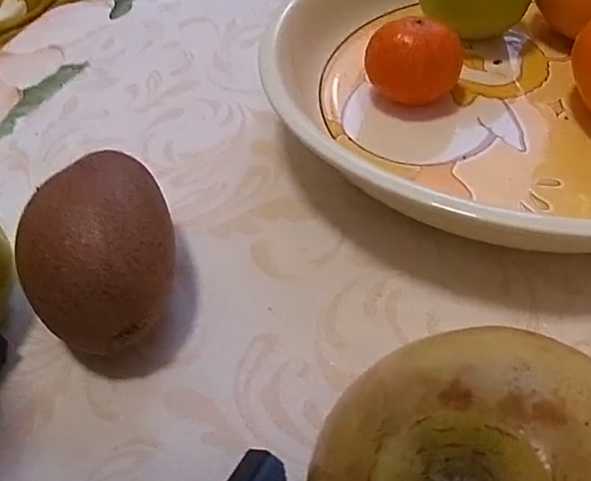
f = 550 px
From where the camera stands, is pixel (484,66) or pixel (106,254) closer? Pixel (106,254)
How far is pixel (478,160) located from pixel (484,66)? 6.2 centimeters
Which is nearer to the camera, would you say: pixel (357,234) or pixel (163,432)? Pixel (163,432)
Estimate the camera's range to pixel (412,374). 8.5 centimeters
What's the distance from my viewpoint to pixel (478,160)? 18.1 centimeters
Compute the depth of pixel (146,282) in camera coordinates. 14.7 centimeters
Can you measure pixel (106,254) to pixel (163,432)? 5.0 centimeters
